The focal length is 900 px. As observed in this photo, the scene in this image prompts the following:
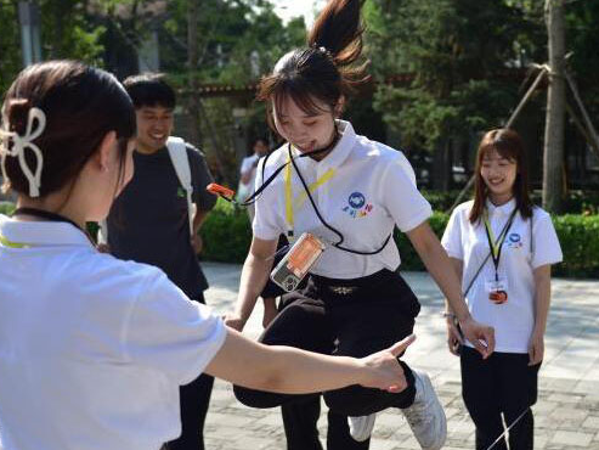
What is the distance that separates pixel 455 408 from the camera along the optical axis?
5532mm

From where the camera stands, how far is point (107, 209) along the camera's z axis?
1.70 metres

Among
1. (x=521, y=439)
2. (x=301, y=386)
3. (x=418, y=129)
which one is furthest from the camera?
(x=418, y=129)

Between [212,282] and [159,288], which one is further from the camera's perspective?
[212,282]

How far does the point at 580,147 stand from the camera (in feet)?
73.5

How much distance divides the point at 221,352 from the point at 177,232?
2.35 meters

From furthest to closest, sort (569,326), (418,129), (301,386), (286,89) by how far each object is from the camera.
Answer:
(418,129), (569,326), (286,89), (301,386)

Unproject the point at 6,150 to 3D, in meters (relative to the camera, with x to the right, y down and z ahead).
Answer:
(-0.51, -0.13, 1.58)

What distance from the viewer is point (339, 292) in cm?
320

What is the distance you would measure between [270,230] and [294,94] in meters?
0.62

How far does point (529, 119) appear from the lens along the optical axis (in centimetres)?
1793

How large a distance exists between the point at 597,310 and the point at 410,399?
6065 mm

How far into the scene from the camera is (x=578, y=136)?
72.4 feet

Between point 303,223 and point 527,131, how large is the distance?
17.4 m

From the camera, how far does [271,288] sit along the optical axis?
3.94m

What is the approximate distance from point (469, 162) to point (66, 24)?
1057 cm

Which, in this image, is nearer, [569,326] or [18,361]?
[18,361]

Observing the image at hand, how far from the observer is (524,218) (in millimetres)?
3801

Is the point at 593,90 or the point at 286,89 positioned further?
the point at 593,90

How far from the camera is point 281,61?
307 centimetres

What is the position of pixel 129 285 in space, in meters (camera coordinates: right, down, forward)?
(-0.29, 0.10, 1.56)

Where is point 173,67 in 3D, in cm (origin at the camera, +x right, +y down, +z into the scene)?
(-375, -466, 2681)

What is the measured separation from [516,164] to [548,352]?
359 centimetres
